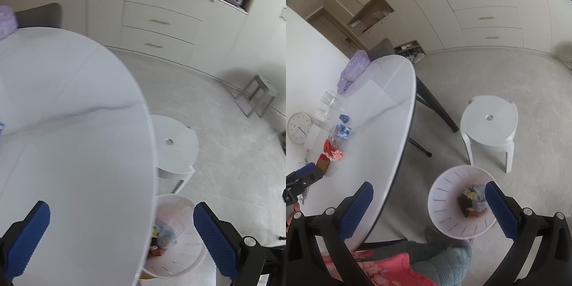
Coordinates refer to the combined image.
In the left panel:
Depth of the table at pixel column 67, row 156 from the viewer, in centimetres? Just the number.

27.0

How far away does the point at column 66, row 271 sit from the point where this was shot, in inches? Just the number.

7.0

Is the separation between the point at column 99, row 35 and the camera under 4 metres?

yep

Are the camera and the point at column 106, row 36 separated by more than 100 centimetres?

yep

